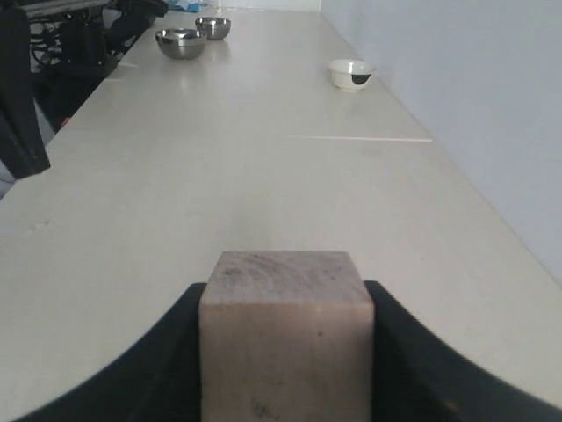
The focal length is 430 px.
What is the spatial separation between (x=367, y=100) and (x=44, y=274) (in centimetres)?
78.2

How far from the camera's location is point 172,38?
1.224 meters

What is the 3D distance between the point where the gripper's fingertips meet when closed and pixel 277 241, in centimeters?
44.2

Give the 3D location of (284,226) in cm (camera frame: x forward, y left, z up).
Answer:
(58.9, -0.8, -4.4)

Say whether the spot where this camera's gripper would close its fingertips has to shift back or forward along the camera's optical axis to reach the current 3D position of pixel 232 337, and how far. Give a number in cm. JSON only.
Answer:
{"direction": "back", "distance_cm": 2.3}

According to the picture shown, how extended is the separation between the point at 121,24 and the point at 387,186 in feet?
4.010

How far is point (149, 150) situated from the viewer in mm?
754

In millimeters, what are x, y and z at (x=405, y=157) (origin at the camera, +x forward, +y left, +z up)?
(787, -228, 66)

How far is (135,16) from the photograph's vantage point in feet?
5.046

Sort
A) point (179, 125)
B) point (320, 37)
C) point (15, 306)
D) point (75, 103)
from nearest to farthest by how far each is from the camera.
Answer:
point (15, 306)
point (179, 125)
point (75, 103)
point (320, 37)

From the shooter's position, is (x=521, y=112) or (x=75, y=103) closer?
(x=521, y=112)

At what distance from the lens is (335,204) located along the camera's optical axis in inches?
25.31

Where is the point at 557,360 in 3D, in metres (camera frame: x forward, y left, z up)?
(0.431, -0.275, -0.164)

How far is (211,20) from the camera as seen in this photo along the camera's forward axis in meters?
1.496

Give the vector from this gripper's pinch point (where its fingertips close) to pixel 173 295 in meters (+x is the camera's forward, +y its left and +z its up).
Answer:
(0.352, 0.117, -0.077)

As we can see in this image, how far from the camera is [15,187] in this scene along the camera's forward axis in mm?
633

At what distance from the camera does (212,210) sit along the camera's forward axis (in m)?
0.611

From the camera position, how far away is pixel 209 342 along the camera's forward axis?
0.319 ft

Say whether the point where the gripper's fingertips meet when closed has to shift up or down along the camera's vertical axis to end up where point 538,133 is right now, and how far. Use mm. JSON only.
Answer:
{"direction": "up", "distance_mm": 114}

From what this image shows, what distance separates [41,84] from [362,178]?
0.995 meters

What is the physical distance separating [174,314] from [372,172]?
26.15 inches

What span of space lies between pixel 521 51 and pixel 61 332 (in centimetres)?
66.8

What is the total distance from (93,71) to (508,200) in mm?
959

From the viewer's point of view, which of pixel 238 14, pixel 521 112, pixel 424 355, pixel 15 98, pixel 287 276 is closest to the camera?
pixel 424 355

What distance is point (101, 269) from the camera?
50.0 centimetres

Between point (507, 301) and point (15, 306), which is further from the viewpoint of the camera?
point (507, 301)

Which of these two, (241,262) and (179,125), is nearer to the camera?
(241,262)
